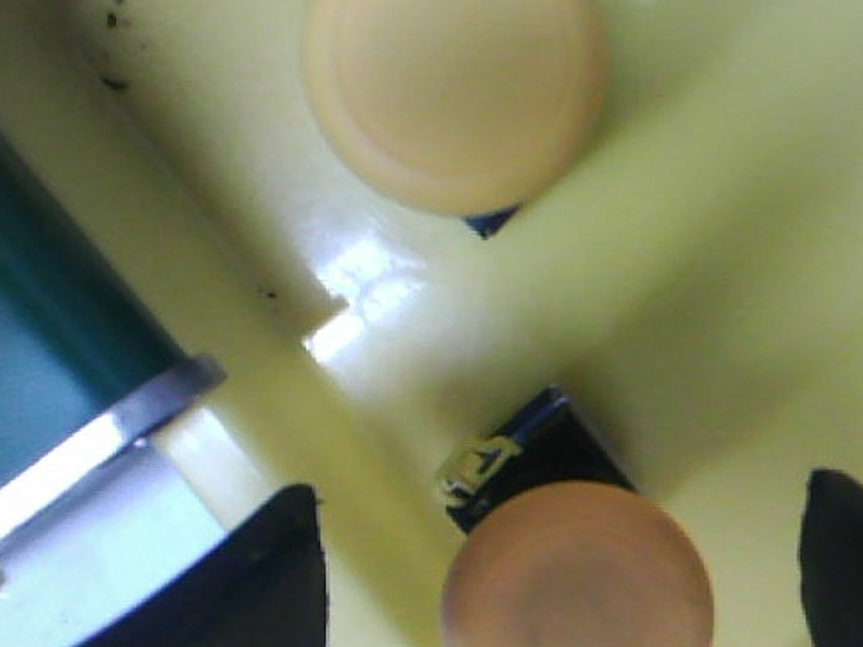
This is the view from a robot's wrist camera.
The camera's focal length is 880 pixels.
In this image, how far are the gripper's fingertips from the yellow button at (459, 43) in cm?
Approximately 6.8 cm.
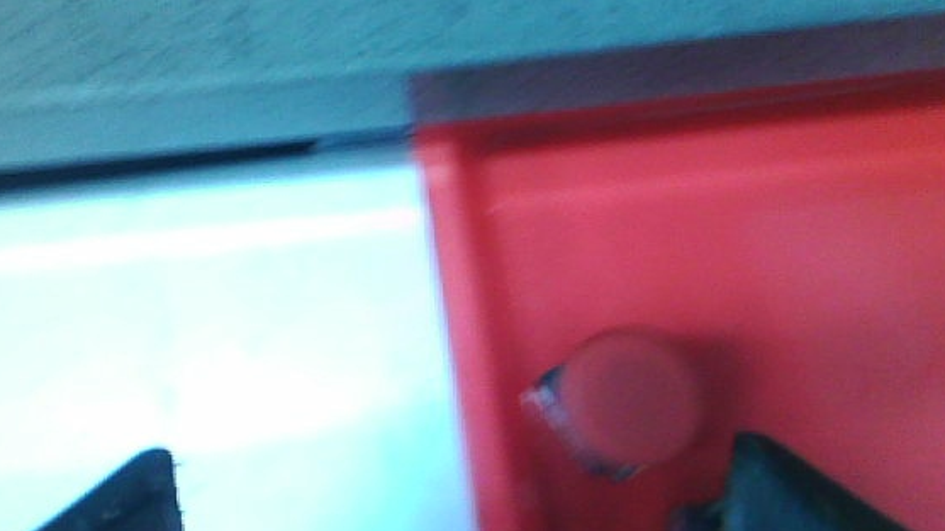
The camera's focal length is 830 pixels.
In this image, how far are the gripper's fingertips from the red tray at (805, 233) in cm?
Approximately 22.7 cm.
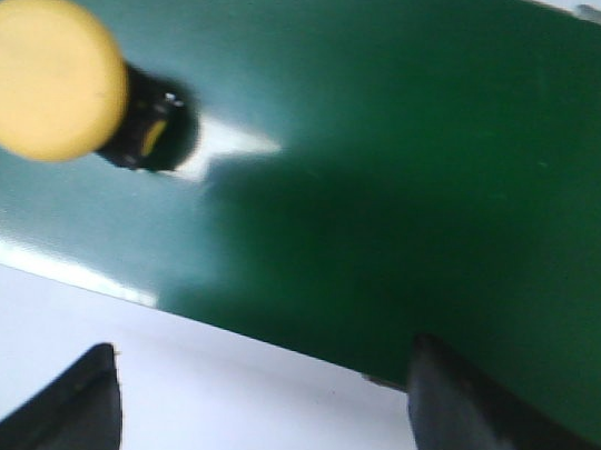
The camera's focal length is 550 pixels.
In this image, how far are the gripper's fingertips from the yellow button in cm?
Approximately 9.8 cm.
